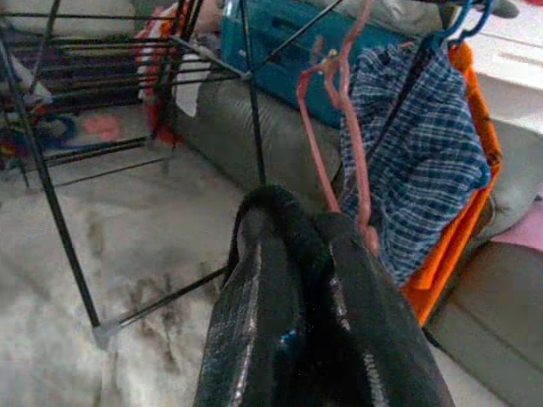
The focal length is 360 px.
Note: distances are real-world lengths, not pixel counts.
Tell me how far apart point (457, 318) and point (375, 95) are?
2.101 ft

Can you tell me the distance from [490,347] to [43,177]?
1061 millimetres

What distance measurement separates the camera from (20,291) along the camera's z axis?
0.904 metres

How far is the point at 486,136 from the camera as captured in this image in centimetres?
52.5

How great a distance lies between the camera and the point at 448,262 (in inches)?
23.91

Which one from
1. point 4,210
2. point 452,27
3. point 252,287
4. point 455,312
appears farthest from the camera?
point 4,210

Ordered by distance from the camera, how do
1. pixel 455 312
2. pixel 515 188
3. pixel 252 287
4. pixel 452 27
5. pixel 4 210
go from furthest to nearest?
pixel 4 210, pixel 455 312, pixel 515 188, pixel 452 27, pixel 252 287

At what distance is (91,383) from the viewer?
77.5cm

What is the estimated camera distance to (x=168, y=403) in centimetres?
77.4

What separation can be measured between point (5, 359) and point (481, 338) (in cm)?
108.8

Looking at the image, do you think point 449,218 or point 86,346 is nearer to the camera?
point 449,218

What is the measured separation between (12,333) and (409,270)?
2.834ft

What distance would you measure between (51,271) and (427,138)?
968 mm

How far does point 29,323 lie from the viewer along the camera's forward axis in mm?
847

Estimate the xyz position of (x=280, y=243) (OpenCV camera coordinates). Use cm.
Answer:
(0.2, 0.8, 7.4)

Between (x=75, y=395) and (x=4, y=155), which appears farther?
(x=4, y=155)

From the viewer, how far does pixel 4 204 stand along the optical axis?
3.693 feet

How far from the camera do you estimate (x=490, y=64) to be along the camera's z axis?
2.945 ft

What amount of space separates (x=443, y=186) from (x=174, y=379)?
0.701 meters

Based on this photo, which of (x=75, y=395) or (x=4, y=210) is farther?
(x=4, y=210)

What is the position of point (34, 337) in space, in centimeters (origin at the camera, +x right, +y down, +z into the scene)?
(-53.9, 30.5, 82.5)

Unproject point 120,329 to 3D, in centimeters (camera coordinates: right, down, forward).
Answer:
(-35.3, 29.5, 84.9)

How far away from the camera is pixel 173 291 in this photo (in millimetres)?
1003
